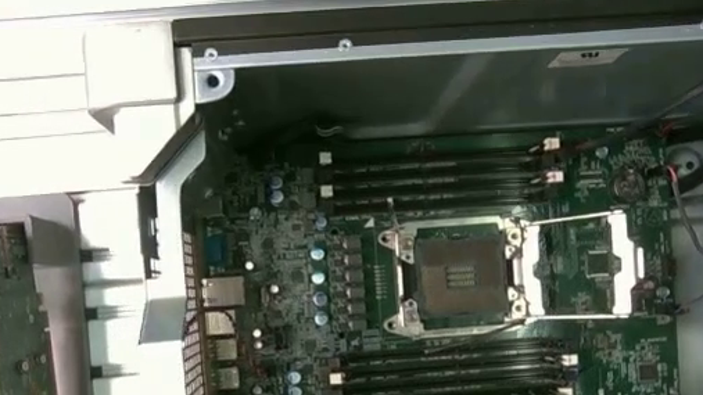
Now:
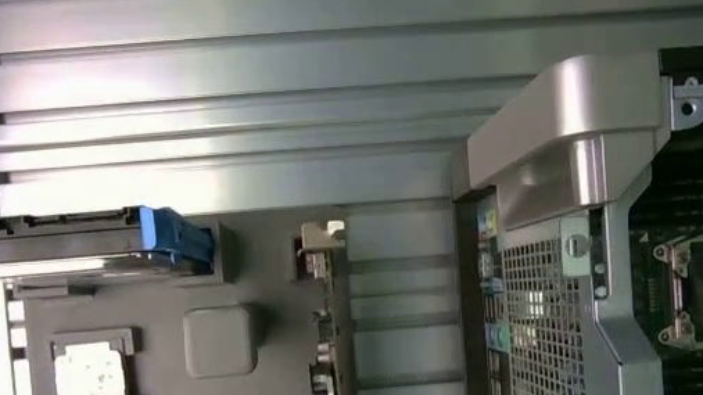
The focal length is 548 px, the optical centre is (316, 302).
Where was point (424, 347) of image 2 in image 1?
hidden
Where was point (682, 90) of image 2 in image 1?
[203, 62]
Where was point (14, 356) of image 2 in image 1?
out of view
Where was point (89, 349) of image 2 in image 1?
out of view
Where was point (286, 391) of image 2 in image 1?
hidden
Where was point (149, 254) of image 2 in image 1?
out of view
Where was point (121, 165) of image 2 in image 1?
out of view
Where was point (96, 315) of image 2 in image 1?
out of view
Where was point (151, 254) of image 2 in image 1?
out of view
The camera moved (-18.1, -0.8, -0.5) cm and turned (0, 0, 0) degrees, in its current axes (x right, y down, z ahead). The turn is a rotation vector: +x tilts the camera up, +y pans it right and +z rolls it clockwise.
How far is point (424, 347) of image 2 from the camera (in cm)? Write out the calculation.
In image 1: hidden, so can't triangulate
Depth ≈ 37.3 cm
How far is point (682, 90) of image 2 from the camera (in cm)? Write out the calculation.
In image 1: (203, 62)
Lens distortion: small
Without the rotation = (203, 62) rotated by (0, 0, 0) degrees = (203, 62)
Disparity in x = 203 - 682 = -479 px
Pixels from centre = 203 - 316 = -113 px
Depth = (focal length * move right - pixels from centre * move ahead) / disparity = (548 * (-18.1) - (-113) * (-0.5)) / (-479) = (-9918.8 - 56.5) / (-479) = -9975.3 / (-479) = 20.8 cm
